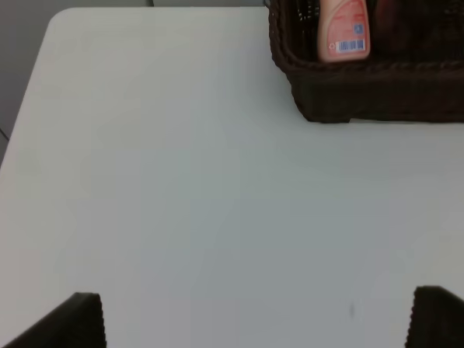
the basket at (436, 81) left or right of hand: right
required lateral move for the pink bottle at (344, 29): right
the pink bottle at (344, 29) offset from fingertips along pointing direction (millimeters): 406
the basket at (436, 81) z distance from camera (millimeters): 409
